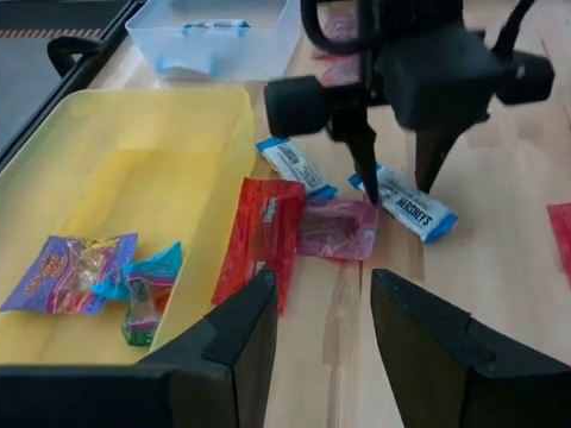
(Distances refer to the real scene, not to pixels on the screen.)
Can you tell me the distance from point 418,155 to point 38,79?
267.0 cm

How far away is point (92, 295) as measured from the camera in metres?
0.283

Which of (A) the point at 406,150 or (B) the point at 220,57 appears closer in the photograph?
(A) the point at 406,150

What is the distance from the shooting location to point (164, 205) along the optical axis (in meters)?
0.348

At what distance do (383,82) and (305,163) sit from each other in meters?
0.121

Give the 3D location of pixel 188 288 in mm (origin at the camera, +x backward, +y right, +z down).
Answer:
(-236, -59, 46)

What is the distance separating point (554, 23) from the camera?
434mm

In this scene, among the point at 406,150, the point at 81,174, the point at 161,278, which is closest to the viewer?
the point at 161,278

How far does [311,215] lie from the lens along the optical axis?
30.5 centimetres

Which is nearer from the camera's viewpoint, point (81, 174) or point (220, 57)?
point (81, 174)

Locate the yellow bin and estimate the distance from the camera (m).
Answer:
(163, 142), 0.390 m

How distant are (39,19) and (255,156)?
3.392 meters

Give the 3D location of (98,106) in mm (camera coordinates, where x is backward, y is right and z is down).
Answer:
(-368, -179, -103)

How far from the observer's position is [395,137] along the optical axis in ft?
1.174

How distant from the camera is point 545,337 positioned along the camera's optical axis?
23.2 centimetres

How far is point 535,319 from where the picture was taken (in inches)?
9.41

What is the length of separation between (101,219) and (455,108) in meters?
0.301

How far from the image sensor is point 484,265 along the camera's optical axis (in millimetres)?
267
